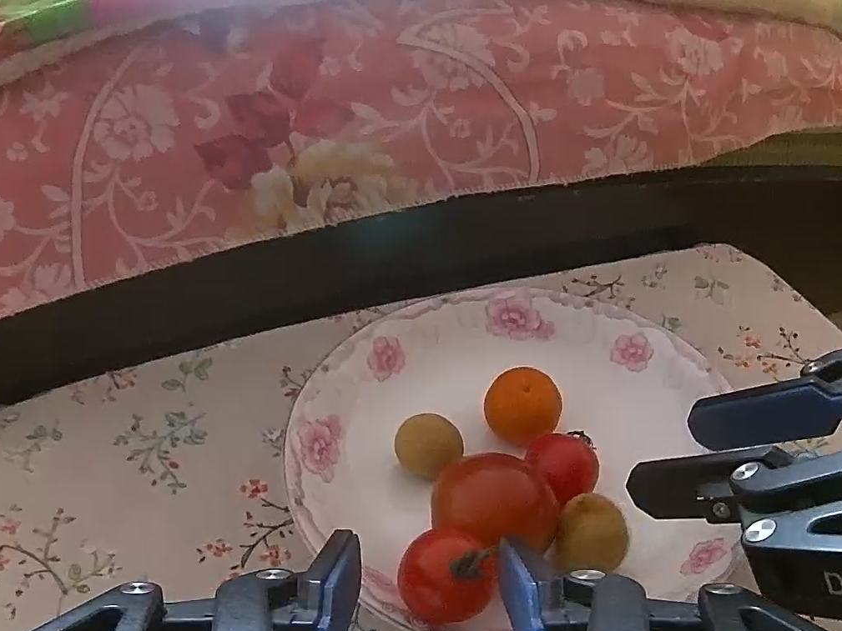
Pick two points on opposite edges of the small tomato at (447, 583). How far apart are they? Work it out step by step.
Actual size: about 2.9 cm
Opposite edges: (447, 529), (447, 625)
Apparent size = 625 - 529 = 96 px
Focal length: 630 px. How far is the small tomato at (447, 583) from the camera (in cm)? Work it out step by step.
Depth = focal length * actual size / apparent size = 630 * 2.9 / 96 = 19.0 cm
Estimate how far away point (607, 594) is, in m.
0.102
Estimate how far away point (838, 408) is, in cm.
15.5
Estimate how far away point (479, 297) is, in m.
0.295
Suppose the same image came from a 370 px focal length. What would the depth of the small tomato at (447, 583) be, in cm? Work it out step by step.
Depth = focal length * actual size / apparent size = 370 * 2.9 / 96 = 11.2 cm
